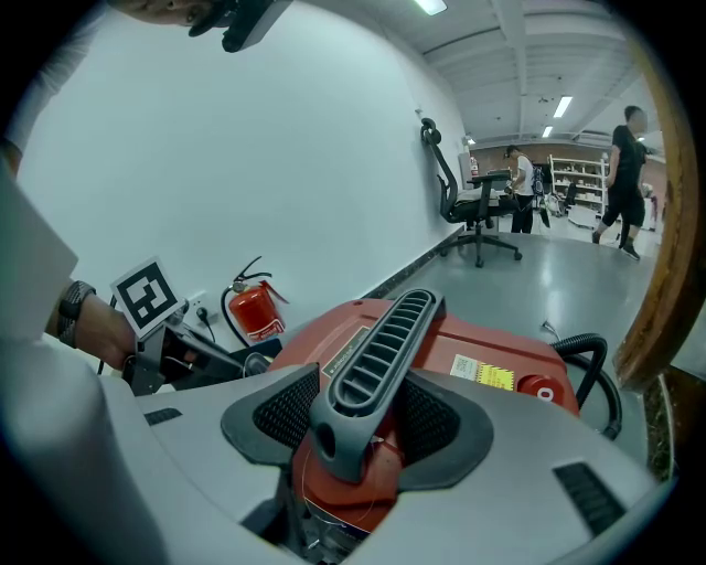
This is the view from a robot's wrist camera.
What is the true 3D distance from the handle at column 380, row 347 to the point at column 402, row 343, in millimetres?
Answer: 14 millimetres
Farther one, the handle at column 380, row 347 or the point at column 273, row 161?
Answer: the point at column 273, row 161
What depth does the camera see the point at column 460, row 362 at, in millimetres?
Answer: 107 millimetres
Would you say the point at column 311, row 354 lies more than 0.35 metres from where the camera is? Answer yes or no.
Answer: no
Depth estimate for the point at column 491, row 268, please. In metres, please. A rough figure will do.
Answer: 1.01 metres
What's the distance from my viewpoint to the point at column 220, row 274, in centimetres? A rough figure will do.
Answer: 46 centimetres
